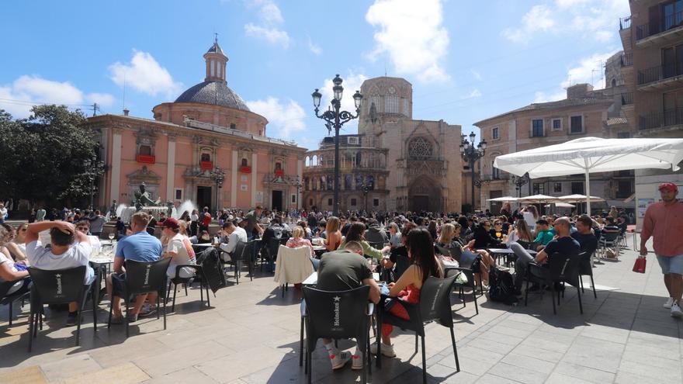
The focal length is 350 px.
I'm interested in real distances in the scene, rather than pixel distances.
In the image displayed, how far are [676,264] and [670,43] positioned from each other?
19383mm

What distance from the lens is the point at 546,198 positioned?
15.3m

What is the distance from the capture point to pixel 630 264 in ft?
31.0

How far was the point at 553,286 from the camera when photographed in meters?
5.41

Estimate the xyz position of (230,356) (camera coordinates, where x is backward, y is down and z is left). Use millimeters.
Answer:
(-3584, 1663, 1126)

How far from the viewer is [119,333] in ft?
13.9

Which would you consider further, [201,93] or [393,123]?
[393,123]

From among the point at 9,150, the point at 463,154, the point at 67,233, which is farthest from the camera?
the point at 9,150

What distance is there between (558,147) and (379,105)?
4201cm

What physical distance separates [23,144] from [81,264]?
26224 millimetres

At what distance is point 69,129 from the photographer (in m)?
25.0

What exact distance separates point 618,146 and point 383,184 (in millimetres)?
36106

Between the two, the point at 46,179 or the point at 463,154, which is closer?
the point at 463,154

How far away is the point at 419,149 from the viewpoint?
141 ft

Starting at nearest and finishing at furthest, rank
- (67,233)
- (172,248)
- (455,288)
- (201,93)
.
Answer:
(67,233) < (172,248) < (455,288) < (201,93)

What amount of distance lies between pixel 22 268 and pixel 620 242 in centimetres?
1641

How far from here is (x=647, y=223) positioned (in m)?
5.34

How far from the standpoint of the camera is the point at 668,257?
5.05 m

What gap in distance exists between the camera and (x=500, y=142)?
34250 millimetres

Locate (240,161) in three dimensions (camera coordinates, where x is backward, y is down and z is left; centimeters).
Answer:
(-3328, -284, 951)

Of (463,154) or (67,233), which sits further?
(463,154)

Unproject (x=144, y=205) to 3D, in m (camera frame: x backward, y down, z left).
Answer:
(-17.17, 0.68, 9.53)

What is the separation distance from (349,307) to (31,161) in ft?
96.0
